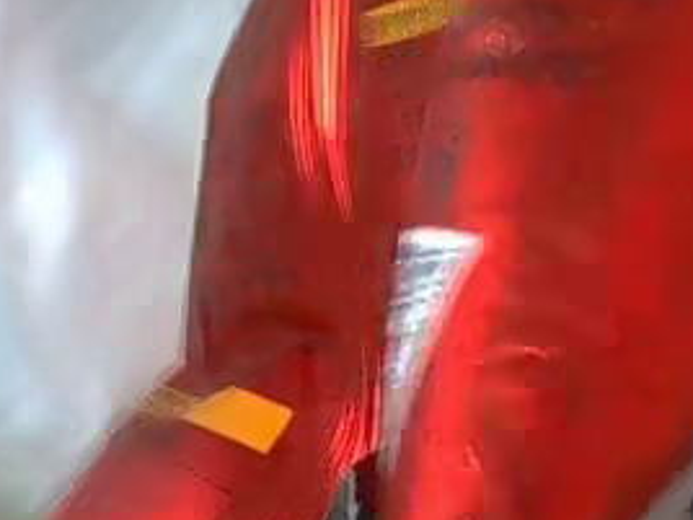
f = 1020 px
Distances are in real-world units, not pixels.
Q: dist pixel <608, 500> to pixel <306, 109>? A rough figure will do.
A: That's roughly 7cm.
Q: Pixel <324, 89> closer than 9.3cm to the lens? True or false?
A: False.
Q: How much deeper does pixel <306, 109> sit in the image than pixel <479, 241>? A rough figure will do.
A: Pixel <306, 109> sits 6cm further back.
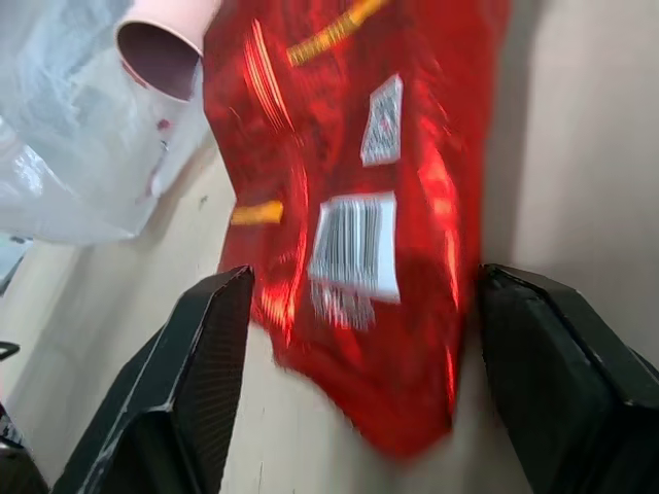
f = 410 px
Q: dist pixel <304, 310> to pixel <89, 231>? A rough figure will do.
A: That's roughly 20cm.
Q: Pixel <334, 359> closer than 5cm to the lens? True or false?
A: False.
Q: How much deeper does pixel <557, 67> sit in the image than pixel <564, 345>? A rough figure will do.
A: Pixel <557, 67> sits 5cm further back.
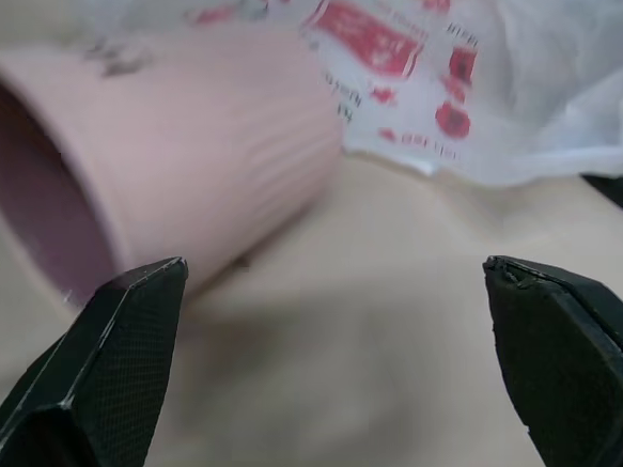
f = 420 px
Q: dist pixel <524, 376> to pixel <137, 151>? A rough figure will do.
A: That's roughly 10cm.
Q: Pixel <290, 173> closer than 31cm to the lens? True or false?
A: True.
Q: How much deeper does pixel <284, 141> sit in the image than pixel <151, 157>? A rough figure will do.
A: Pixel <284, 141> sits 4cm further back.
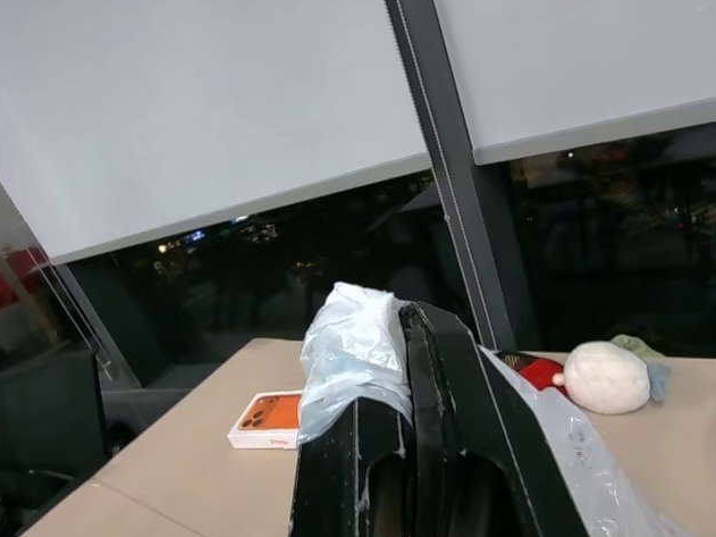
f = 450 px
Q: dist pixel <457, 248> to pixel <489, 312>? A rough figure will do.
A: That's roughly 14cm.
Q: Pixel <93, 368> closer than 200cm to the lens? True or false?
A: True.
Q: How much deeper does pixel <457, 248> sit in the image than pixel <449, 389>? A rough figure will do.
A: Pixel <457, 248> sits 71cm further back.
